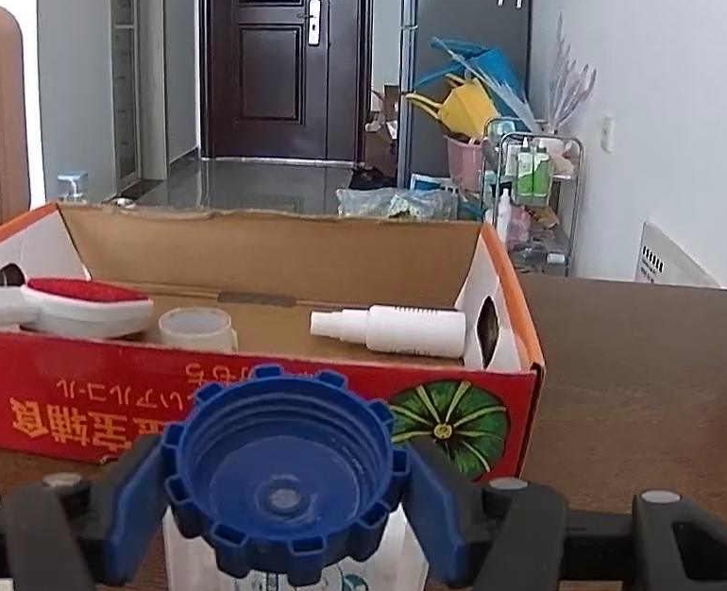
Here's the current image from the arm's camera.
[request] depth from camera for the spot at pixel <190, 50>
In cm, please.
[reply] 430.5
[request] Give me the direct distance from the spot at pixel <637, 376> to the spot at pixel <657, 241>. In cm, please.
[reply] 103.6
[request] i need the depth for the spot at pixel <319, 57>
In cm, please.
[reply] 449.1
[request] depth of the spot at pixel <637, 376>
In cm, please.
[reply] 43.1
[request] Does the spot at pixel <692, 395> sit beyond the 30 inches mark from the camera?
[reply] no
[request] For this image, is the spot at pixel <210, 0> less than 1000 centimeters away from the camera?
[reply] yes
